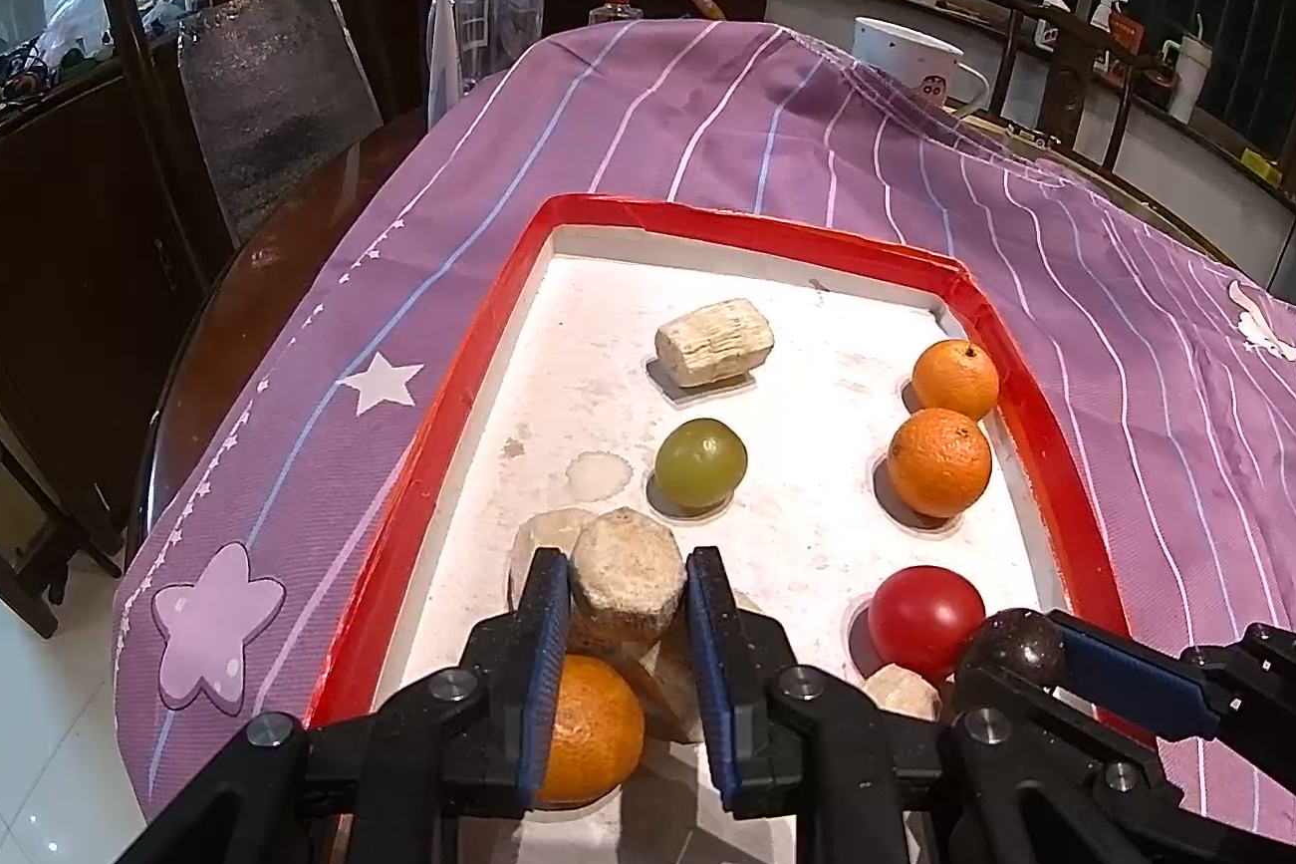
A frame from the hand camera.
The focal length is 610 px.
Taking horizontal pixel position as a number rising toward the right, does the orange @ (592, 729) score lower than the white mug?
Yes.

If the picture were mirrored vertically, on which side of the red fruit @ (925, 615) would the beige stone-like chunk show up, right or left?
Left.

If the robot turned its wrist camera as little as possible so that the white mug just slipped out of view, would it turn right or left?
Left.

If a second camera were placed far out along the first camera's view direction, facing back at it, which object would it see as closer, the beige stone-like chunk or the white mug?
The white mug.

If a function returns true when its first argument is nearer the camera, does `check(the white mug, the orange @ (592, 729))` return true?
No.

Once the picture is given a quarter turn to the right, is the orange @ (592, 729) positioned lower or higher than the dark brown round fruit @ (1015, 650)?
Higher.

